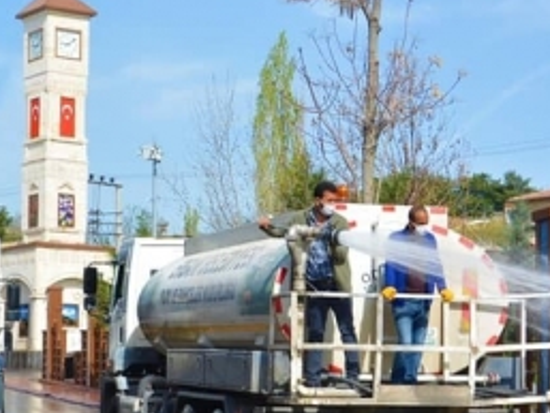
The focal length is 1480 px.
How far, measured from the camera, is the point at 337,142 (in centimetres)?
2731

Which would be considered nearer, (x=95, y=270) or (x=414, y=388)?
(x=414, y=388)

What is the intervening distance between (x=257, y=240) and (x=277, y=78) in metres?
21.2

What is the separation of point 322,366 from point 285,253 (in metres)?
1.04

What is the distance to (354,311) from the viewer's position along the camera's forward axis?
1317 centimetres

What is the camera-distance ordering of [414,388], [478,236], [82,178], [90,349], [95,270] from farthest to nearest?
[82,178] → [90,349] → [478,236] → [95,270] → [414,388]

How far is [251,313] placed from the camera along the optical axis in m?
13.4

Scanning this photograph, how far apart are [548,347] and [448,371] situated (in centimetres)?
95

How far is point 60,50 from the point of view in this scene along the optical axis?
70217mm

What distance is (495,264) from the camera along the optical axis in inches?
544

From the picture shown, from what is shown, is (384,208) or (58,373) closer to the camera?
(384,208)

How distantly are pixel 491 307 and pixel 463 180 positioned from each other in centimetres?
1485

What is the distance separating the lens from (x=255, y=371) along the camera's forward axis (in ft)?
42.4

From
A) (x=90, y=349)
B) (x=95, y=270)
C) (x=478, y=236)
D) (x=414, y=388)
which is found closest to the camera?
(x=414, y=388)

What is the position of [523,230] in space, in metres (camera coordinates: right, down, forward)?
(4.78, 0.47, 29.21)

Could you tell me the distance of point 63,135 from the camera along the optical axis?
70.8 metres

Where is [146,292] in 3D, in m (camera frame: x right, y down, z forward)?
(-1.56, 1.04, 17.98)

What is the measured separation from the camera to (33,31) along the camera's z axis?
70459mm

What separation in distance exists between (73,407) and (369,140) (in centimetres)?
1511

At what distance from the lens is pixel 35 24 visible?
231 ft

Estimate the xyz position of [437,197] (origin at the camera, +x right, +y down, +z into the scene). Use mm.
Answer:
(2973, -148, 27636)

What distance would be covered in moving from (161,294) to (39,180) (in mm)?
55331

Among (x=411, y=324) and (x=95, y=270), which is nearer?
(x=411, y=324)
